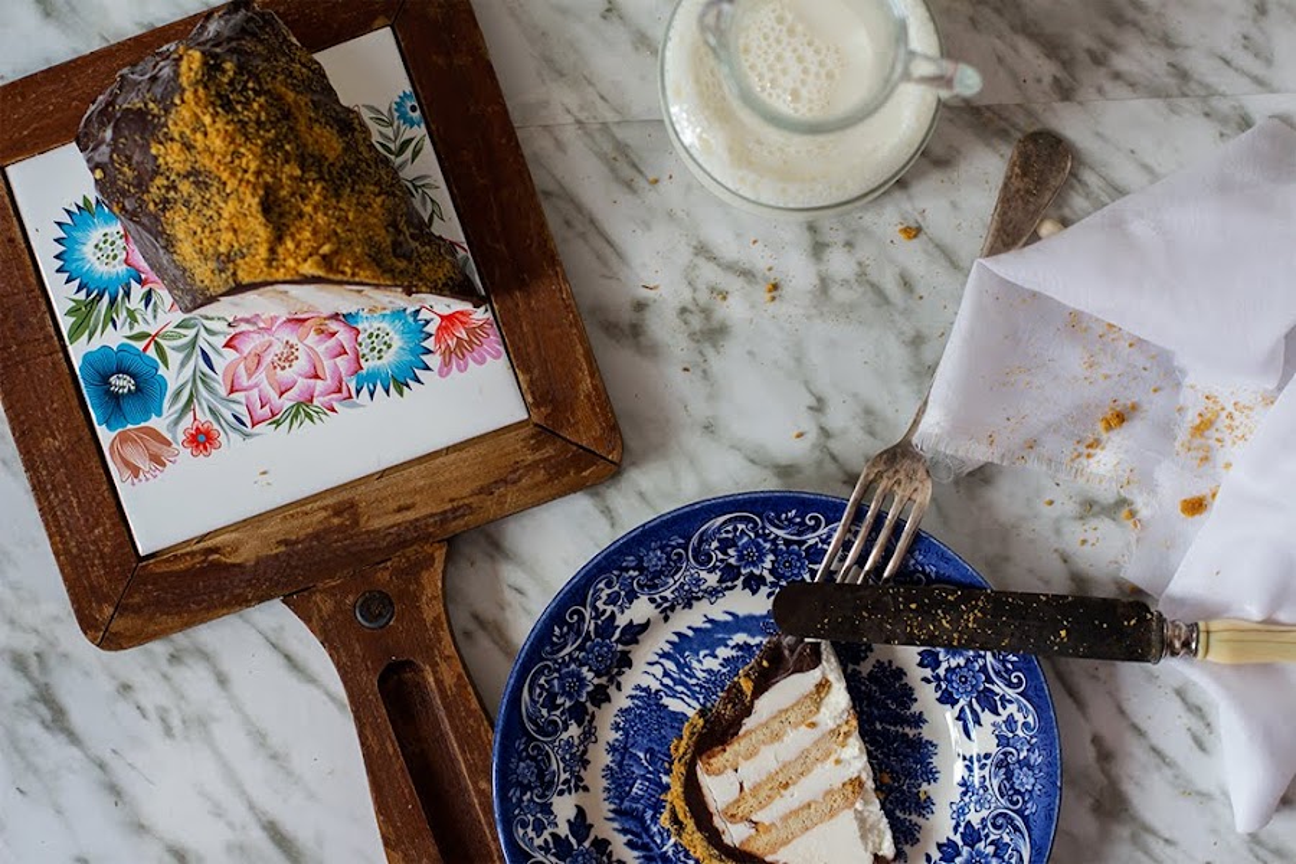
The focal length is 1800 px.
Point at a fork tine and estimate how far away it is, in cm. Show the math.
Pixel: (844, 524)
Edge pixels: (820, 581), (869, 465)
Size in the image = √((869 - 820)² + (581 - 465)²) = 126 px
Real size ≈ 4.5 cm
Depth = focal length · real size / size in the image = 1800 · 4.5 / 126 = 64.3 cm
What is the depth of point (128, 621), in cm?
67.4
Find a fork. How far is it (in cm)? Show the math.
Pixel: (902, 458)
Edge pixels: (850, 579), (1053, 134)
Size in the image = √((1053 - 850)² + (579 - 134)²) = 489 px
Real size ≈ 18.2 cm
Depth = focal length · real size / size in the image = 1800 · 18.2 / 489 = 67.0 cm
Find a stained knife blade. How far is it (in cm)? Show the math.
Pixel: (981, 619)
Edge pixels: (774, 605), (1194, 637)
Size in the image = √((1194 - 774)² + (637 - 605)²) = 421 px
Real size ≈ 15.0 cm
Depth = focal length · real size / size in the image = 1800 · 15.0 / 421 = 64.1 cm
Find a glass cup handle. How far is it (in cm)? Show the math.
Pixel: (943, 75)
Edge pixels: (909, 65), (979, 87)
Size in the image = √((979 - 909)² + (87 - 65)²) = 73 px
Real size ≈ 2.5 cm
Depth = focal length · real size / size in the image = 1800 · 2.5 / 73 = 61.6 cm
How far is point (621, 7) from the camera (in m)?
0.682
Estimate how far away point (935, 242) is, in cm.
67.9
